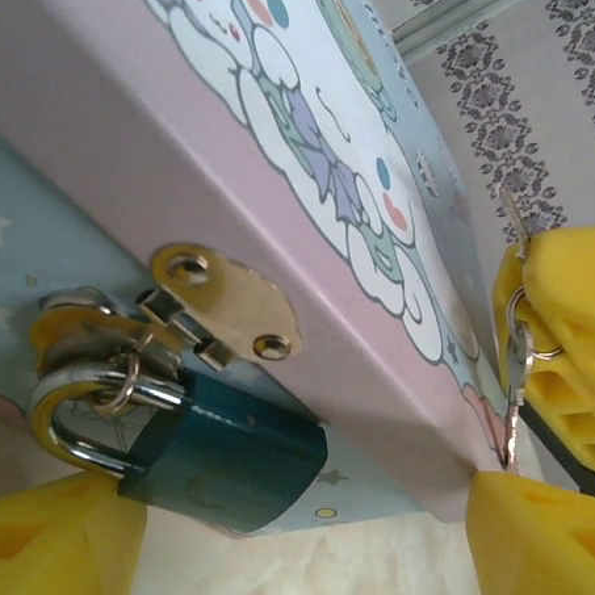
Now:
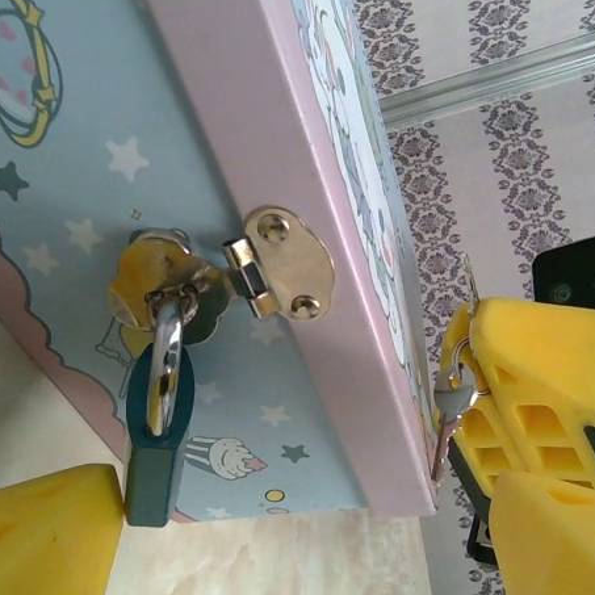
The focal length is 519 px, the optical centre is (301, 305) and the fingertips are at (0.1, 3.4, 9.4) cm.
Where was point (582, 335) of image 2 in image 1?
out of view
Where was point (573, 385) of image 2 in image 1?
out of view
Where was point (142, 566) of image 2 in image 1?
[193, 593]
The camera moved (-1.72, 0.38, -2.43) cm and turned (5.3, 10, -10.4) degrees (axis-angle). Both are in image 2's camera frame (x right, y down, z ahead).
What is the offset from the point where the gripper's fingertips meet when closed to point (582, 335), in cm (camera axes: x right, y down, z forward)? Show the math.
Match in image 1: out of view, so can't triangulate
Estimated depth: about 12.8 cm
Right of the camera = (x - centre x) * depth / focal length = (582 - 301) * 12.8 / 519 = 6.9 cm
Down from the camera = (y - centre y) * depth / focal length = (335 - 305) * 12.8 / 519 = 0.7 cm
From the fingertips = (right, down, depth) - fingertips = (6.9, 0.7, 12.8) - (0.1, 3.4, 9.4) = (6.8, -2.7, 3.4) cm
Would closing now pinch that exact spot? no
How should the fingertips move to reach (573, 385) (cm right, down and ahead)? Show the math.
Match in image 1: out of view, so can't triangulate
Estimated depth: about 12.0 cm
Right of the camera = (x - centre x) * depth / focal length = (573 - 301) * 12.0 / 519 = 6.3 cm
Down from the camera = (y - centre y) * depth / focal length = (385 - 305) * 12.0 / 519 = 1.8 cm
From the fingertips = (right, down, depth) - fingertips = (6.3, 1.8, 12.0) - (0.1, 3.4, 9.4) = (6.2, -1.6, 2.6) cm
Would closing now pinch that exact spot? no
